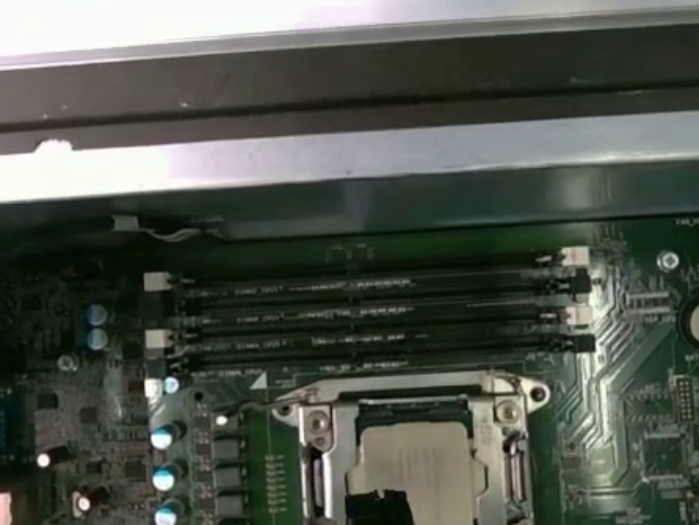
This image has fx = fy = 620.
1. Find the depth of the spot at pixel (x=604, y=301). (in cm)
23.2 cm.
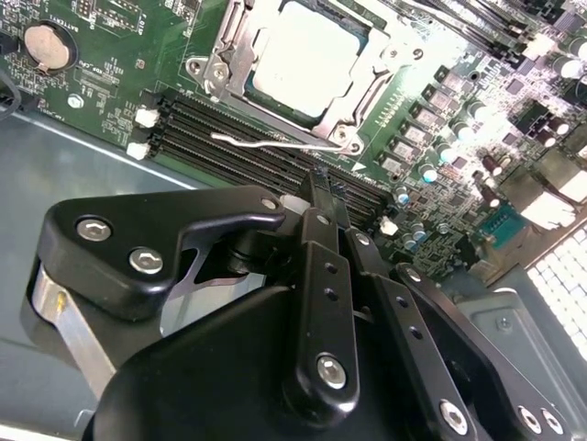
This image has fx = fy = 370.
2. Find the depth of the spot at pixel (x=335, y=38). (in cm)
16.4 cm.
